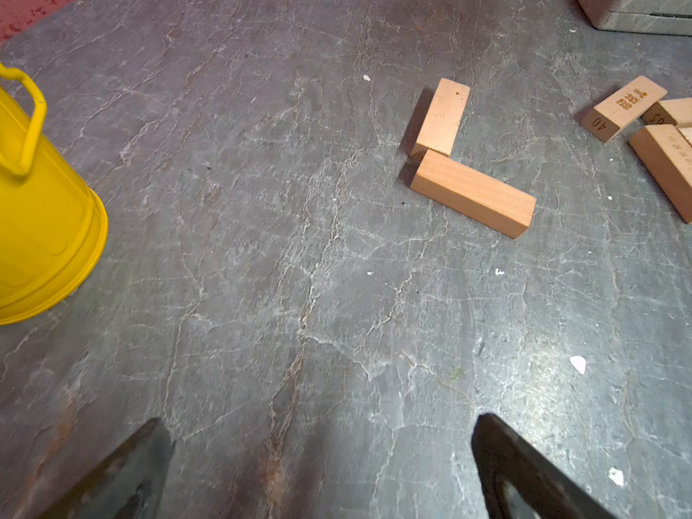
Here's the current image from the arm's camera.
Prompt: How much approach distance remains between the fingertips and the block at column 450, row 182? Measure in inches. Just the number.
Response: 5.5

Prompt: Gripper vs the block at column 450, row 182 in the camera picture: move up or move down to point straight at it?
Response: up

Prompt: What lateral offset separates the block at column 450, row 182 from the gripper's fingertips? Measure in inches. Just the number. Use signs: + is left.
Response: -3.3

